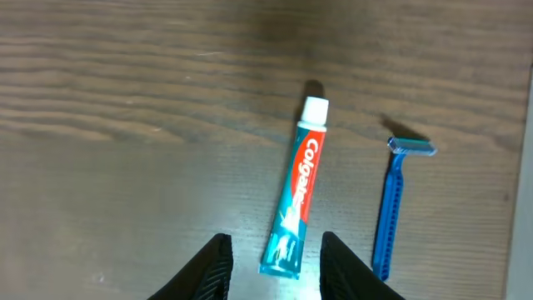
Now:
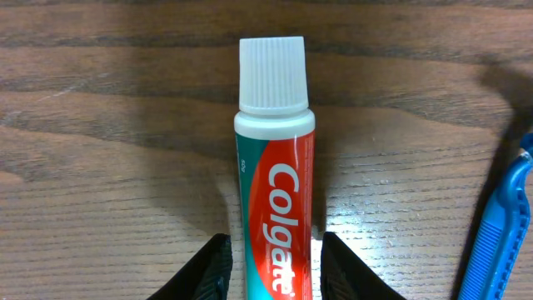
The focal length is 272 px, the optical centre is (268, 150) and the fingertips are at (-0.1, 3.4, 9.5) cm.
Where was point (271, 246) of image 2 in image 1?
[300, 174]
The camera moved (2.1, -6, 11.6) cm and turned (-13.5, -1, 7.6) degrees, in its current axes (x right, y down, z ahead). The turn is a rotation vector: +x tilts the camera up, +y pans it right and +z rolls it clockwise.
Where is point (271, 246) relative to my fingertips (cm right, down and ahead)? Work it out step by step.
Same point in image 1: (300, 174)
Lens distortion: small
With the camera's turn undone = (300, 174) rotated by (13.5, 1, -7.6) degrees = (304, 105)
Shift in y = 105 - 246 = -141 px
Pixels from centre = 105 - 150 = -45 px
Depth = (focal length * move down - pixels from centre * move ahead) / shift = (272 * (-6) - (-45) * 11.6) / (-141) = (-1632 - (-522)) / (-141) = -1110 / (-141) = 7.9 cm
Right of the camera = (x - centre x) * depth / focal length = (271 - 268) * 7.9 / 272 = 0.1 cm
Down from the camera = (y - centre y) * depth / focal length = (246 - 150) * 7.9 / 272 = 2.8 cm
Offset = (right, down, depth) - fingertips = (0.1, 2.8, 7.9) - (-0.1, 3.4, 9.5) = (0.2, -0.6, -1.6) cm
Between the fingers? maybe
